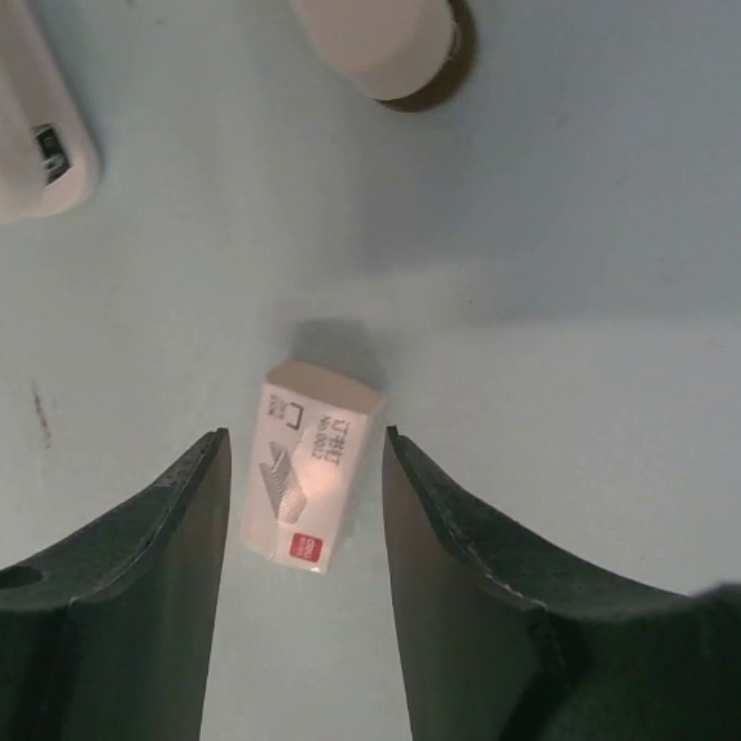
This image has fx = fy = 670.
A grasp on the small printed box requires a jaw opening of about 0.028 meters.
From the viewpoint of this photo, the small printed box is 0.175 meters away.
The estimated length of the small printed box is 0.056 meters.
